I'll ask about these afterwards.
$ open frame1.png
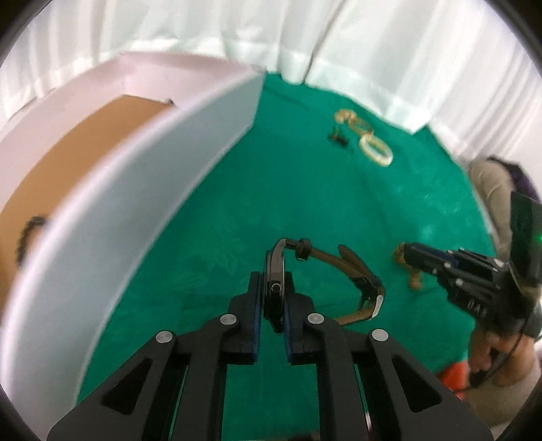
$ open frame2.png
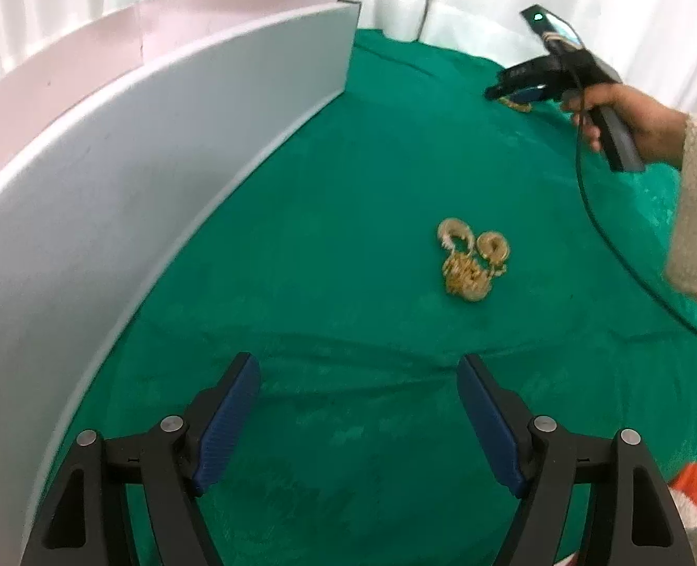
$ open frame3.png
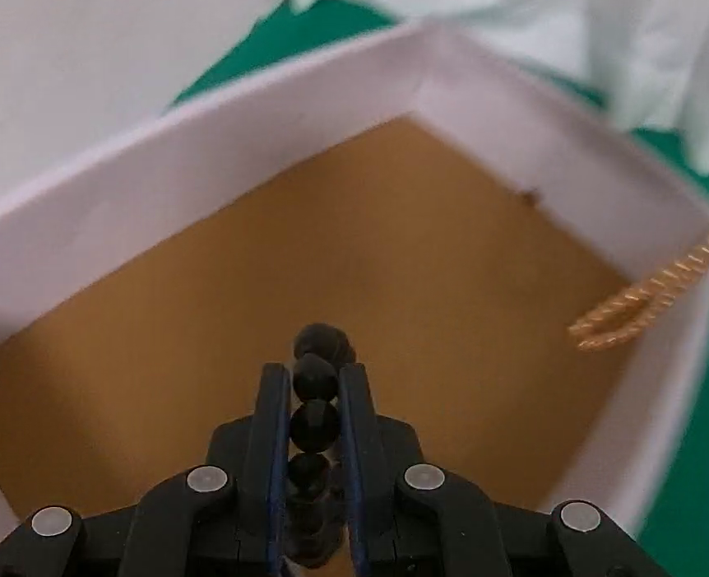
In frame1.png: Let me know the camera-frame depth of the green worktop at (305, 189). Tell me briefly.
Around 24.7 centimeters.
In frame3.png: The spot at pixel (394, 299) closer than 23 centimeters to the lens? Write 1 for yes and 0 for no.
0
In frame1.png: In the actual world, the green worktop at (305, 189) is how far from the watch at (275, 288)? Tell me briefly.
Around 17.7 centimeters.
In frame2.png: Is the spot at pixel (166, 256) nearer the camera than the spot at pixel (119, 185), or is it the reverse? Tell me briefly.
Closer: the spot at pixel (119, 185)
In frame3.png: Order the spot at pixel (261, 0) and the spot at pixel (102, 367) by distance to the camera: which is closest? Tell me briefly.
That would be the spot at pixel (102, 367).
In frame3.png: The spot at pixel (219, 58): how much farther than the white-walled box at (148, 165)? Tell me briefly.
22.6 centimeters behind.
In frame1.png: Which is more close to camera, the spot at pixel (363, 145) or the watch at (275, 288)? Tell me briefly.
Looks like the watch at (275, 288).
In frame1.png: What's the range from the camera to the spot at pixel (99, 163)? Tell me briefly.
Close to 19.7 centimeters.
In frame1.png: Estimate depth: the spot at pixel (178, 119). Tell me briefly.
12.7 centimeters.
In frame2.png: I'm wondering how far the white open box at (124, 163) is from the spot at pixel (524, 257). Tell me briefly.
Around 22.3 centimeters, point to point.
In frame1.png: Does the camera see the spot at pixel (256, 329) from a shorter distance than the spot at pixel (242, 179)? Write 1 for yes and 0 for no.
1
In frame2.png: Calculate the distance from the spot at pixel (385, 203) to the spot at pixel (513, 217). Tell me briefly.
About 9.8 centimeters, straight-line.
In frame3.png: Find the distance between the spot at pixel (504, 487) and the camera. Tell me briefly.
Its depth is about 26.4 centimeters.
